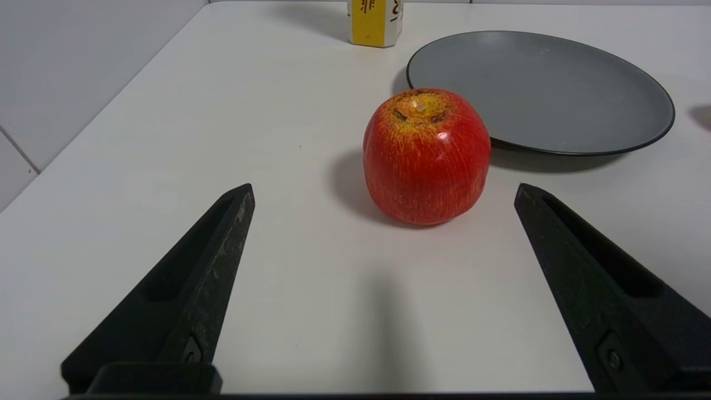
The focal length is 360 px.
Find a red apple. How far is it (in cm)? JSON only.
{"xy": [426, 155], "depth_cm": 18.7}
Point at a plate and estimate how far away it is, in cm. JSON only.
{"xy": [541, 92], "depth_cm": 33.5}
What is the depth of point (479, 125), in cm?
20.0
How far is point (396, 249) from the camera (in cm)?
21.7
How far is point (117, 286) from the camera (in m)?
0.202
